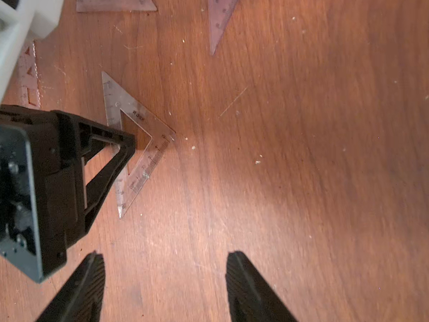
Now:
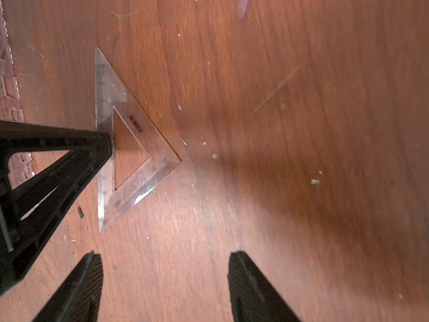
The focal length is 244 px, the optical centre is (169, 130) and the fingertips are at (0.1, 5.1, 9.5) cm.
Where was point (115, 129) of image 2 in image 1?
[123, 129]
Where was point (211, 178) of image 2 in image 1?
[190, 164]
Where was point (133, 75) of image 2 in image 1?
[137, 89]
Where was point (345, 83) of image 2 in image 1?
[273, 98]
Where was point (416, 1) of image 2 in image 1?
[308, 53]
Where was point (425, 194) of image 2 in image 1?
[319, 167]
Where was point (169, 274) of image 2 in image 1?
[157, 243]
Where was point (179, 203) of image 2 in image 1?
[167, 184]
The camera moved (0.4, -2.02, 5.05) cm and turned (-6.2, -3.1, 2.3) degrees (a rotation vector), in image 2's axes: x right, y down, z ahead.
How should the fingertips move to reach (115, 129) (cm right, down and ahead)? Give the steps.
Match in image 1: (123, 129)
Lens distortion: small
Corrected for the turn = (123, 129) rotated by (6.2, 3.1, -2.3) degrees = (136, 104)
Parallax in y = 104 - 129 = -25 px
Pixels from centre = 104 - 130 = -26 px
Depth = (focal length × move down - pixels from centre × move ahead) / parallax = (244 × (-2.02) - (-26) × 5.05) / (-25) = (-492.88 - (-131.3)) / (-25) = -361.58 / (-25) = 14.5 cm
Right of the camera = (x - centre x) × depth / focal length = (115 - 169) × 14.5 / 244 = -3.2 cm
Down from the camera = (y - centre y) × depth / focal length = (129 - 130) × 14.5 / 244 = -0.1 cm
From the fingertips = (right, down, depth) - fingertips = (-3.2, -0.1, 14.5) - (0.1, 5.1, 9.5) = (-3.3, -5.2, 5.0) cm
Between the fingers? no
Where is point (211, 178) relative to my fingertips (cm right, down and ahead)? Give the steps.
Match in image 1: (190, 164)
Lens distortion: small
Corrected for the turn = (190, 164) rotated by (6.2, 3.1, -2.3) degrees = (204, 136)
Parallax in y = 136 - 178 = -42 px
Pixels from centre = 136 - 130 = 6 px
Depth = (focal length × move down - pixels from centre × move ahead) / parallax = (244 × (-2.02) - 6 × 5.05) / (-42) = (-492.88 - 30.3) / (-42) = -523.18 / (-42) = 12.5 cm
Right of the camera ≈ 2.2 cm
Down from the camera ≈ 2.3 cm
From the fingertips = (right, down, depth) - fingertips = (2.2, 2.3, 12.5) - (0.1, 5.1, 9.5) = (2.1, -2.8, 3.0) cm
Between the fingers? no
